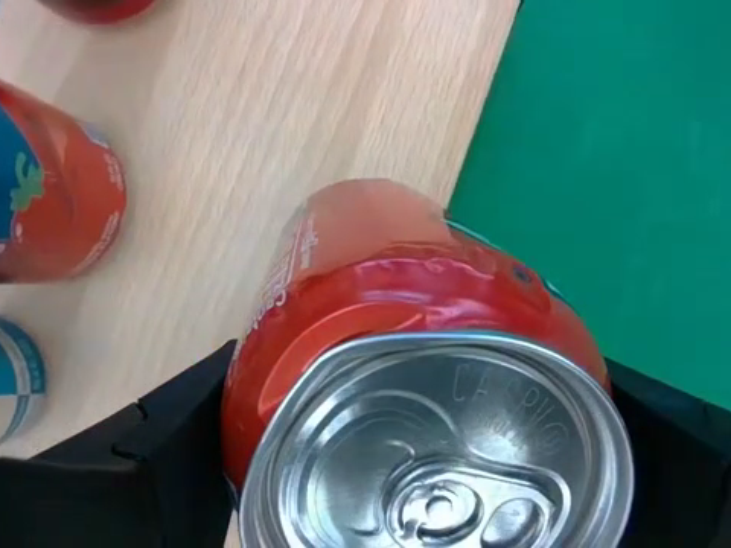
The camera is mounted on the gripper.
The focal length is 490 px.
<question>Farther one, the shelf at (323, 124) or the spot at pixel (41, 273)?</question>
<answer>the shelf at (323, 124)</answer>
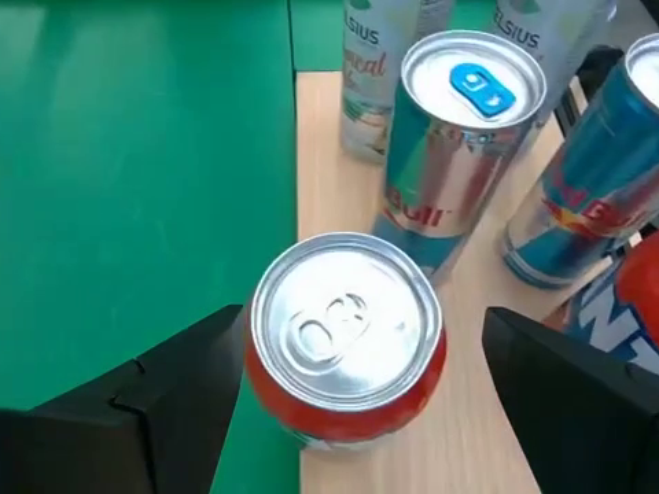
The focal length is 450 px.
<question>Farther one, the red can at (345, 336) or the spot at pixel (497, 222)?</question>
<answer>the spot at pixel (497, 222)</answer>
